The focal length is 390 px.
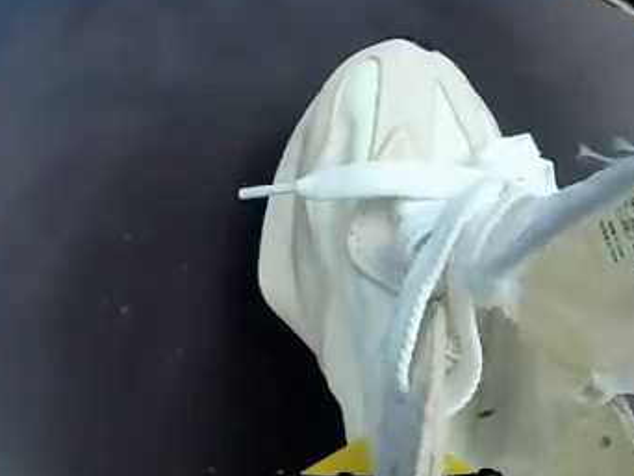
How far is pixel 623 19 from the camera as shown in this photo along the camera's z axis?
0.302 meters

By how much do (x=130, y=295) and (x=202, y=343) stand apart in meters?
0.051

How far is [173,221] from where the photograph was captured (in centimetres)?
21.6

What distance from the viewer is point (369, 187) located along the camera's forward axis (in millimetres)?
101

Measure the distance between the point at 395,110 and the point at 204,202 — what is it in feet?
0.432

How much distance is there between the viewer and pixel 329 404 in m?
0.194

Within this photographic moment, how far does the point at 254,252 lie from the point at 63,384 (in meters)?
0.145

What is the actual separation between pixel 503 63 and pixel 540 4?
11.8cm

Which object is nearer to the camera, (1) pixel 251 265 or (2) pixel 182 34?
(1) pixel 251 265

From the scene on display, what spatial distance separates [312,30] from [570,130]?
0.676ft

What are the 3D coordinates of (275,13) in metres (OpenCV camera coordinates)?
(-0.038, -0.166, 0.258)

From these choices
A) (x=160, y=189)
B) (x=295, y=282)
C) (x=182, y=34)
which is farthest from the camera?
(x=182, y=34)

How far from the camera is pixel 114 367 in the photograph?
0.636 feet

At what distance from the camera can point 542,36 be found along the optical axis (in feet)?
0.895

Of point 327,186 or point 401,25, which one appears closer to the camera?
point 327,186

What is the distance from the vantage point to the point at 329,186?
0.107m

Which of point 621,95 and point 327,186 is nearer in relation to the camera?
point 327,186

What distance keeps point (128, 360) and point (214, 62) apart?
0.194 metres

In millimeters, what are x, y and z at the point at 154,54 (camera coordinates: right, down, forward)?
(-122, -133, 246)

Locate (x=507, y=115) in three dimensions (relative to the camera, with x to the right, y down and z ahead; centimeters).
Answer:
(13.0, -9.1, 24.6)

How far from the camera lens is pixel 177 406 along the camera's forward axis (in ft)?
0.624

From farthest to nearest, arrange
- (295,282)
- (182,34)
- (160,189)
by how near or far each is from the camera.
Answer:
1. (182,34)
2. (160,189)
3. (295,282)

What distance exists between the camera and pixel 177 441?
18.5cm
